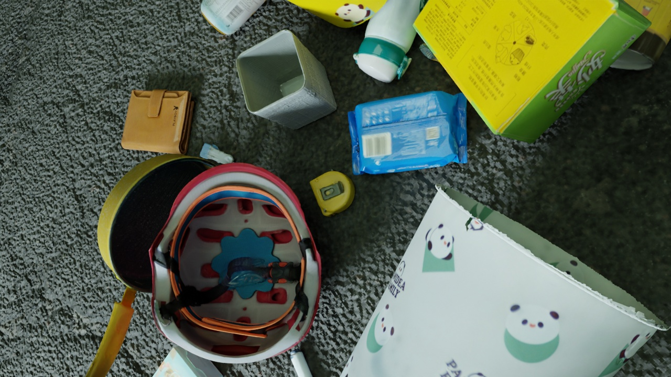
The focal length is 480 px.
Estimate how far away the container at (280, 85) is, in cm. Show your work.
Endpoints: (262, 41), (302, 127)
Actual size ≈ 13.1 cm
Size in the image = √((302 - 262)² + (127 - 41)²) = 95 px
Distance from the camera = focal length × actual size / size in the image = 480 × 13.1 / 95 = 66.2 cm
